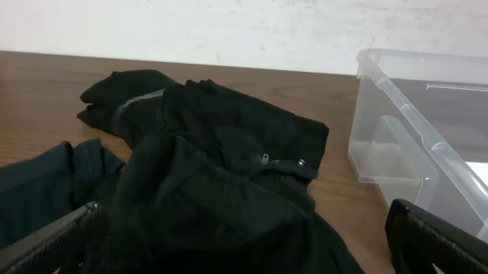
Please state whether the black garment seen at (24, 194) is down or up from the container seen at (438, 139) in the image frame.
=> down
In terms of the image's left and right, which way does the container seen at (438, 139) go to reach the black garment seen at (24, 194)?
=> left
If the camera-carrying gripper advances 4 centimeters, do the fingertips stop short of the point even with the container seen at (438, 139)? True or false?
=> true
